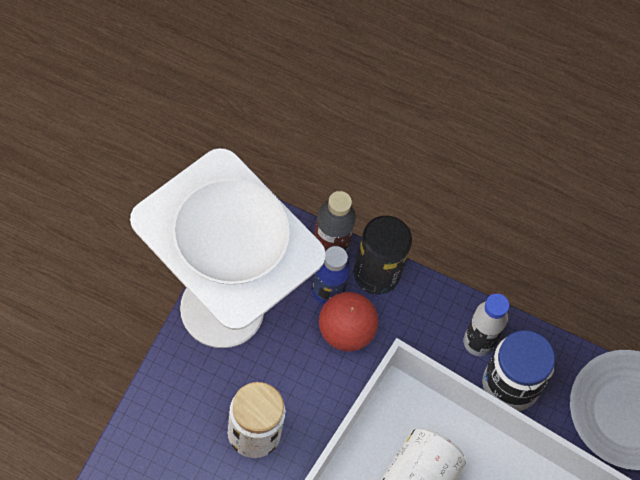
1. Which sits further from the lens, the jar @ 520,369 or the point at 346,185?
The point at 346,185, by depth.
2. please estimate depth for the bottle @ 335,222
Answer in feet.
The camera is 6.7ft from the bottle @ 335,222.
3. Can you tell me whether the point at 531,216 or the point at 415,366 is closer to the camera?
The point at 415,366 is the nearer one.
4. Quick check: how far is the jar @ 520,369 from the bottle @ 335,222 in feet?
roughly 1.0ft
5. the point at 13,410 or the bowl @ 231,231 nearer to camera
The closer one is the bowl @ 231,231.
